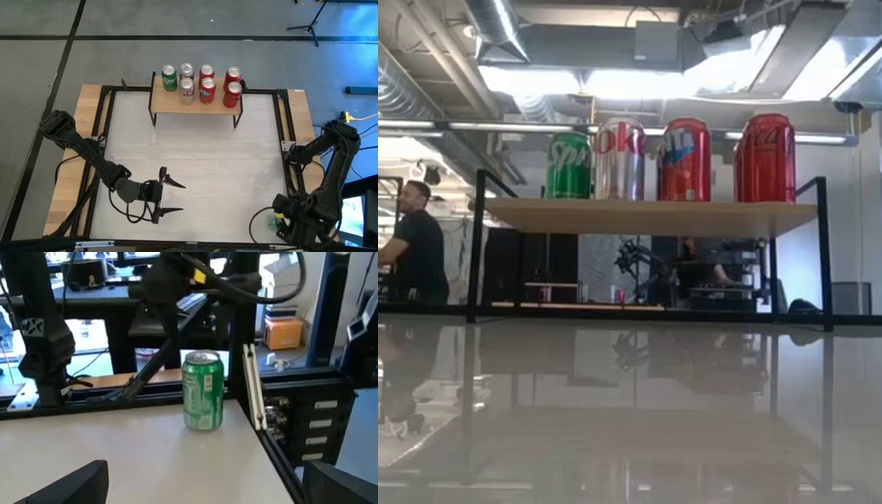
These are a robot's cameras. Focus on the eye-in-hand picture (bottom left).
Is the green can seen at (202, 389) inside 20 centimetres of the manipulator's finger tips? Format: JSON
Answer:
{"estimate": false}
